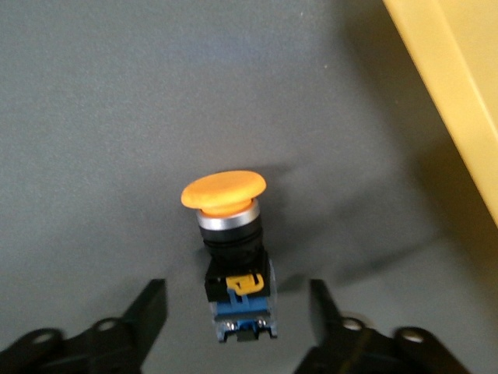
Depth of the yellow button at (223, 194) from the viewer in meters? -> About 0.130 metres.
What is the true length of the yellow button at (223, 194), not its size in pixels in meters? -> About 0.038 metres.
